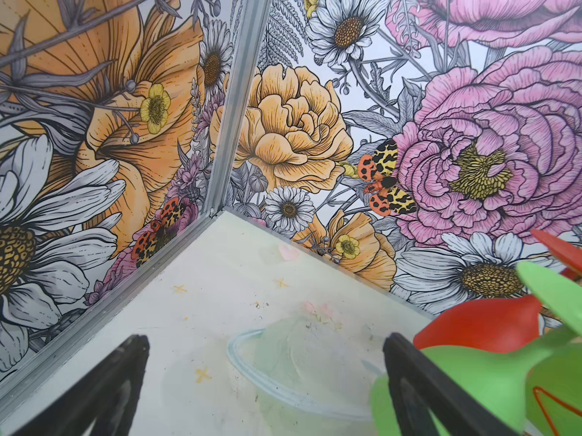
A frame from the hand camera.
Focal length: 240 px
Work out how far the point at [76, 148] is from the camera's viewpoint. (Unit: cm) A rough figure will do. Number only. 24
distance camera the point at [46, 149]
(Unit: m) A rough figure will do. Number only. 0.21
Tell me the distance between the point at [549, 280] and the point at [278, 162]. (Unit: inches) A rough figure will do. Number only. 19
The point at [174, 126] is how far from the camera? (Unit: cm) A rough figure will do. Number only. 38
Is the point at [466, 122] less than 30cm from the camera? Nope
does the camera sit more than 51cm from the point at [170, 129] Nope
